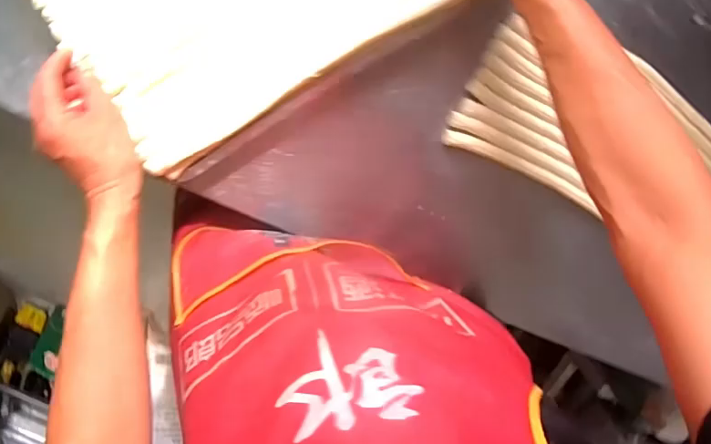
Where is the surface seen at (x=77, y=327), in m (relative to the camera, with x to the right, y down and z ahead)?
(-0.212, 0.078, 0.382)

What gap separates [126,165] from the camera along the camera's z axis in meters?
0.431

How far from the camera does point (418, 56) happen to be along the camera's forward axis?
1.725 ft

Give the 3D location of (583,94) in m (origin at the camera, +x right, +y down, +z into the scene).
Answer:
(0.159, -0.091, 0.363)

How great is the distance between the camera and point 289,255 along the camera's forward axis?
514 millimetres

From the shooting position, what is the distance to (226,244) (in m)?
0.567

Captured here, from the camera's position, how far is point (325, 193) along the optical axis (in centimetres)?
60.5

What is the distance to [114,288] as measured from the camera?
406 millimetres

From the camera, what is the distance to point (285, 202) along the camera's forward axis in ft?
1.961

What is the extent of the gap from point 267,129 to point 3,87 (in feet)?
0.980

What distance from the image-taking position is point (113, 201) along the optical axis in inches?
16.39

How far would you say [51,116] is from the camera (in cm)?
39.5

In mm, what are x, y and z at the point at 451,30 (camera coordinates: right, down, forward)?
(90, -184, 508)
